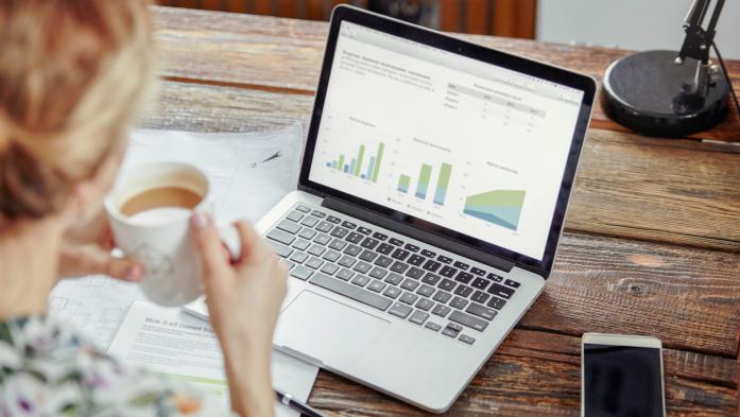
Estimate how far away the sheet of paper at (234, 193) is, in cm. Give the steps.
Opposite edges: (64, 318), (298, 122)
Real span ≈ 35.2 cm
Span in the image = √((298 - 64)² + (318 - 122)²) = 305 px
Focal length ≈ 1580 px
Distance = focal length × real span / span in the image = 1580 × 35.2 / 305 = 182.3 cm
